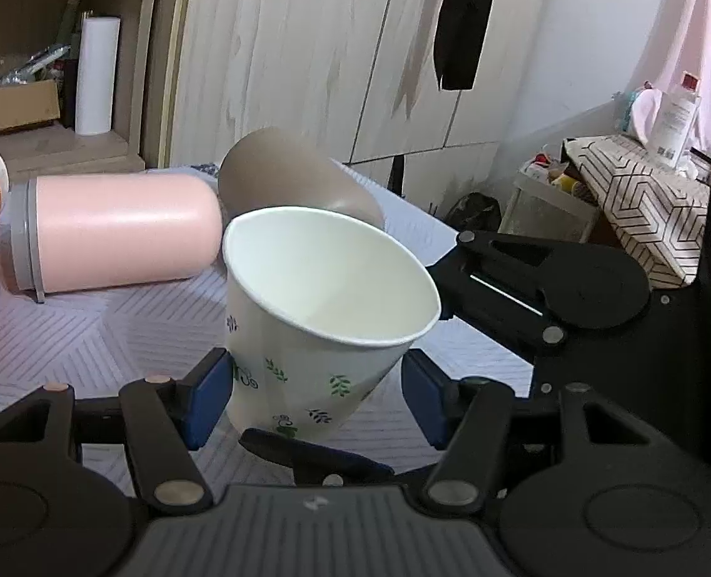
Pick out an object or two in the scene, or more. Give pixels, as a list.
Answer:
- white paper cup (329, 329)

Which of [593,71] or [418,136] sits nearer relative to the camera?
[418,136]

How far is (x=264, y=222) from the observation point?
0.498 ft

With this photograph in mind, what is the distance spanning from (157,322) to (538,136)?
1.36 meters

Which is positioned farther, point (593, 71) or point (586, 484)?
point (593, 71)

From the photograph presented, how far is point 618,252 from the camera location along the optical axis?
0.16 meters

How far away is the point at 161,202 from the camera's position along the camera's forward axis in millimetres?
224

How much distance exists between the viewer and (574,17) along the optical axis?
1.09 m

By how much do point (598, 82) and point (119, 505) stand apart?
56.64 inches

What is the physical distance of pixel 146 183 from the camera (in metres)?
0.22

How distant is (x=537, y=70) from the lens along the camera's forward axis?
123.8 cm

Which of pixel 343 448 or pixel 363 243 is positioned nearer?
pixel 363 243

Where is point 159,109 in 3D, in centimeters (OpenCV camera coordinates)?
(-26.2, -24.0, 55.5)

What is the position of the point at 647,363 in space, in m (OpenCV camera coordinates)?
(0.096, 0.026, 0.130)

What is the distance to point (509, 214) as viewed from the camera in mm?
1083

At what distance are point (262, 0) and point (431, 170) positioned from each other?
27.07 inches

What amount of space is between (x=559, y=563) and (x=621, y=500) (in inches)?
0.64

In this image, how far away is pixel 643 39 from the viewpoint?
980 millimetres
